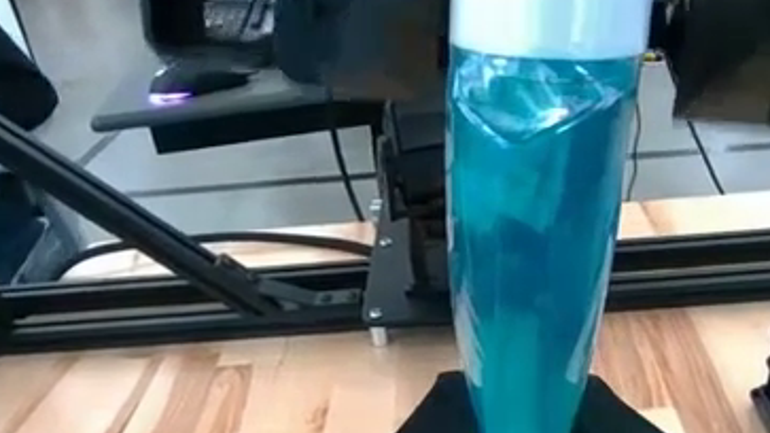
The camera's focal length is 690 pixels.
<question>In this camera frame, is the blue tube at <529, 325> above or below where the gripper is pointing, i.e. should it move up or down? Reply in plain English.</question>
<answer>Per the wrist feed, pointing the jaws at the blue tube at <529, 325> needs a move up.</answer>
